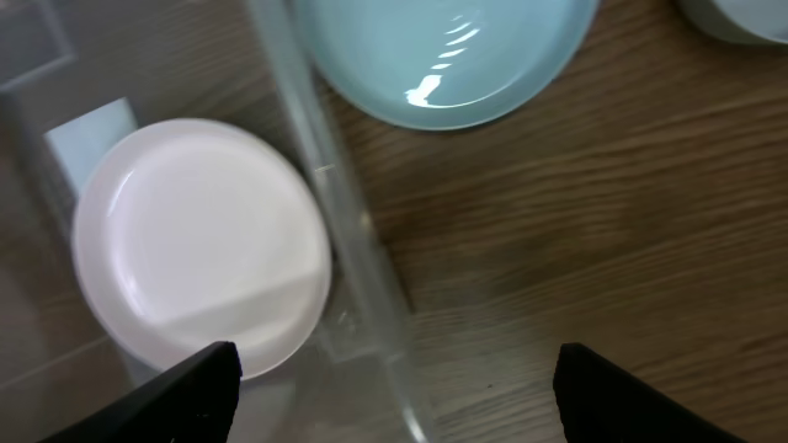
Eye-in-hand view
left/right shift for the light blue plate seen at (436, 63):
2.9 centimetres to the right
the light blue plate ahead of fingertips along the approach axis:
21.5 centimetres
EE vertical move in image to aim at the light blue plate:
up
